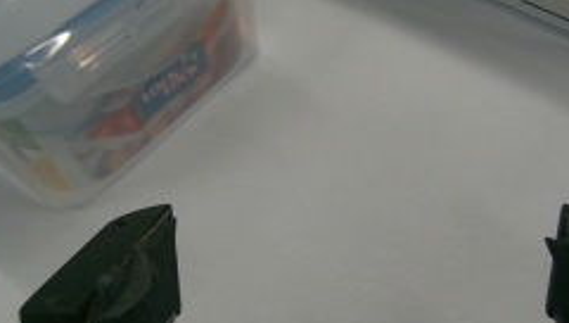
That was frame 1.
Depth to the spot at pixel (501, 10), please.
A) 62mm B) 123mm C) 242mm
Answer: C)
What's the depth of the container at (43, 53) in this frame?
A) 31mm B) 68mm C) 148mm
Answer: C)
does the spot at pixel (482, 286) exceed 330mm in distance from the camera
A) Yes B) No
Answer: B)
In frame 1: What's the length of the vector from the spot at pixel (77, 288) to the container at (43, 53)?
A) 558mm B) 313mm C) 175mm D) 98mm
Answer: D)
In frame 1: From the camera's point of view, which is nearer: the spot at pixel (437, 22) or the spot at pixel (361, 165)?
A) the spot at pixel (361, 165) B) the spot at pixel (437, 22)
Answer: A)
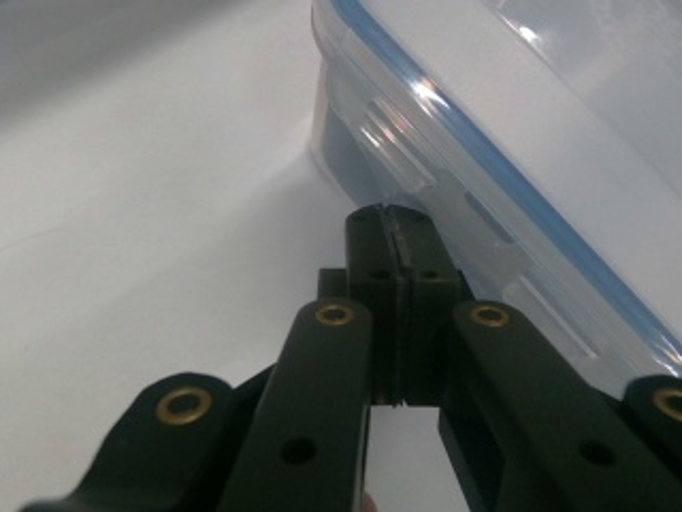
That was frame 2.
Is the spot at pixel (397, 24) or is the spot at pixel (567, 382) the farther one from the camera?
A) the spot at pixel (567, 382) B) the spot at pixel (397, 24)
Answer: B)
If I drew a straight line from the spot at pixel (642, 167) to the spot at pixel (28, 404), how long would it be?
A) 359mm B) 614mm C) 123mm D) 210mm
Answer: D)
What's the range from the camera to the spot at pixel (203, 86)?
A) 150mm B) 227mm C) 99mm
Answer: A)
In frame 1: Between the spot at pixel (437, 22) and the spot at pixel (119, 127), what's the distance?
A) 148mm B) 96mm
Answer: A)
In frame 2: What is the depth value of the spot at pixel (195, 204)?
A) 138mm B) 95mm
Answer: A)
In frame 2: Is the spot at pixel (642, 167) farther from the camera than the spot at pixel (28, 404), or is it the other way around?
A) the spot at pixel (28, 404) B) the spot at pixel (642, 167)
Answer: B)
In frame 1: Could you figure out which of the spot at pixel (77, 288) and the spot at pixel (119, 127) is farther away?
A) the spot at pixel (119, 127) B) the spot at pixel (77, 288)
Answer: A)
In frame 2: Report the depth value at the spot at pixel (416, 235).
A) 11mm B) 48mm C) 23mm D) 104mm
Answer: D)
